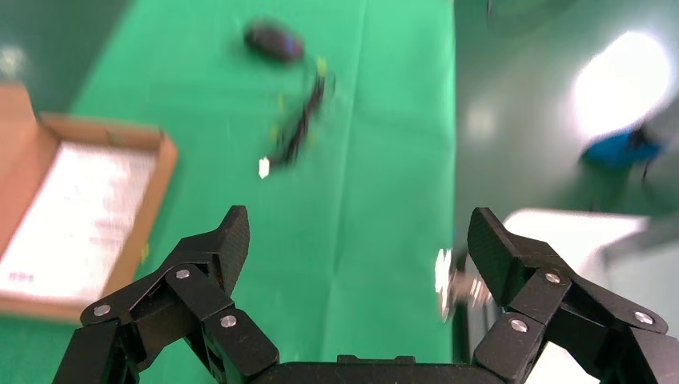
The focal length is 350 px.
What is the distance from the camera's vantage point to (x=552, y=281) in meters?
0.103

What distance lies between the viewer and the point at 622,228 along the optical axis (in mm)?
454

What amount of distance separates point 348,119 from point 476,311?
1.023 ft

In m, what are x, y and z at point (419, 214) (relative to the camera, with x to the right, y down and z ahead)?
(0.105, 0.024, 0.462)

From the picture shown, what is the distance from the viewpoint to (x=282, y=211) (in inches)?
17.97

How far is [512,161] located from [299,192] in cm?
30.9

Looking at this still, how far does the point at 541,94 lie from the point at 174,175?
571 mm

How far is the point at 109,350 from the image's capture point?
0.078 metres

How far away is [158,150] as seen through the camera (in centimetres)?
48.0

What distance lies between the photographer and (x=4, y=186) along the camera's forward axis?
42.5 centimetres

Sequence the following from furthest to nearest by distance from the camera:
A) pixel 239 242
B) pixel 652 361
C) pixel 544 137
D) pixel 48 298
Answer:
pixel 544 137 > pixel 48 298 > pixel 239 242 > pixel 652 361

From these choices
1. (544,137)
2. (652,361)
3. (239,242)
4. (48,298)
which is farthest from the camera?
(544,137)

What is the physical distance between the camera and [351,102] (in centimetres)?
53.4

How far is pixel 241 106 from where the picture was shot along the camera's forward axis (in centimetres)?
52.4

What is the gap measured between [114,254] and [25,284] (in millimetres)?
100

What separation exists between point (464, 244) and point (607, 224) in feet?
0.642

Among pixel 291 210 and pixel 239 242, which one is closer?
pixel 239 242

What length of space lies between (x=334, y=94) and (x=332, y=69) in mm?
53

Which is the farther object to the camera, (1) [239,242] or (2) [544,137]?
(2) [544,137]

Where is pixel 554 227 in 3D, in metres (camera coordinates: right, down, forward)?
(0.280, 0.041, 0.453)

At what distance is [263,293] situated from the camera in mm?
413

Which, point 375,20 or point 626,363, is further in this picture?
point 375,20

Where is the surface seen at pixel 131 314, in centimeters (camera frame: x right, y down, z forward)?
(-5.6, 3.2, 9.3)
